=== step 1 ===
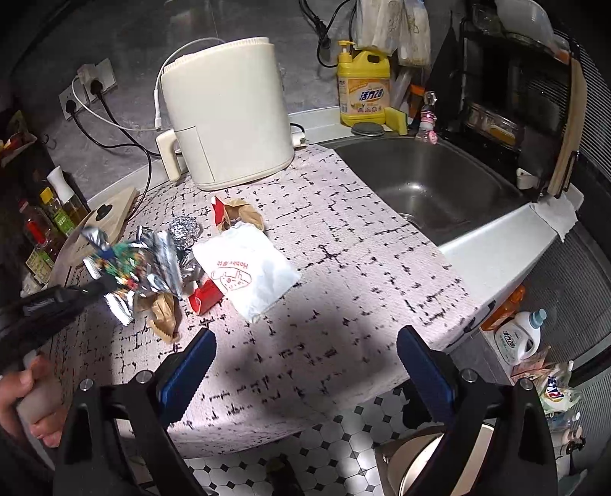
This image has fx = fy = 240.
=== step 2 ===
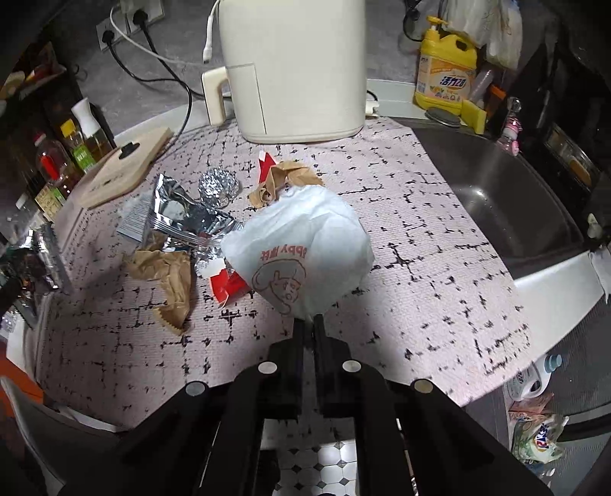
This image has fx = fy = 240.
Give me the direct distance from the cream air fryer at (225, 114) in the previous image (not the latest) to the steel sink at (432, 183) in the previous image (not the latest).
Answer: About 50.3 centimetres apart.
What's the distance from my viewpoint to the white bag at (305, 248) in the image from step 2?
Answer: Roughly 12.4 centimetres from the viewpoint.
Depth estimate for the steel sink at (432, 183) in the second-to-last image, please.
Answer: Somewhere near 52.0 centimetres.
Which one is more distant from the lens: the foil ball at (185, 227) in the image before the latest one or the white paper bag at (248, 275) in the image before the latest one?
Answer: The foil ball is further.
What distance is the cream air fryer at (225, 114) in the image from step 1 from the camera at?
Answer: That's 28.4 centimetres.
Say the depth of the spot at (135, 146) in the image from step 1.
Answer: Maybe 42.3 centimetres.
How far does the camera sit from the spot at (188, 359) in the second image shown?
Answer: I'd say 16.2 centimetres.
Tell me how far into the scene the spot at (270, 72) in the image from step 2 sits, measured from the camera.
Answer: Maybe 21.4 centimetres.
